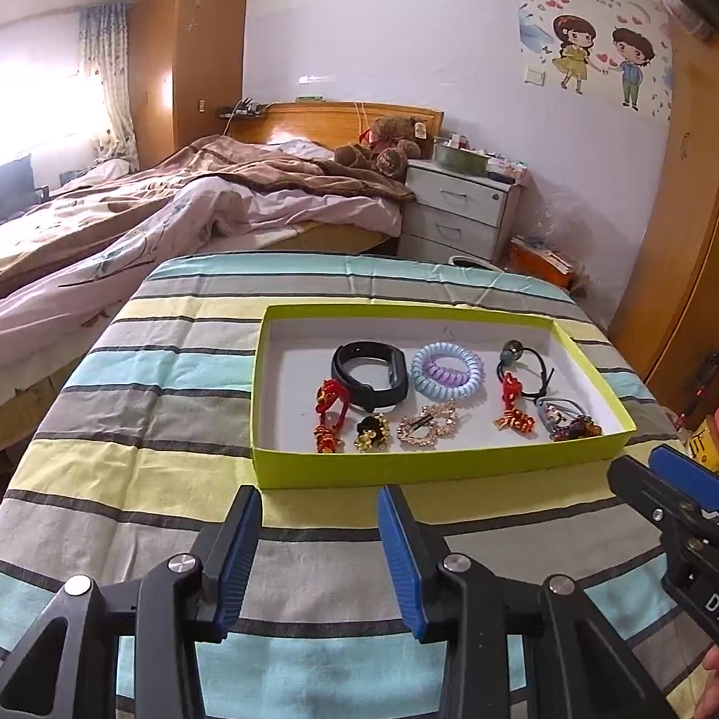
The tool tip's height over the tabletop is 2 inches.
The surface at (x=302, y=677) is 0 inches above the tabletop.
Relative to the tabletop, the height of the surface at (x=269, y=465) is 1 inch.
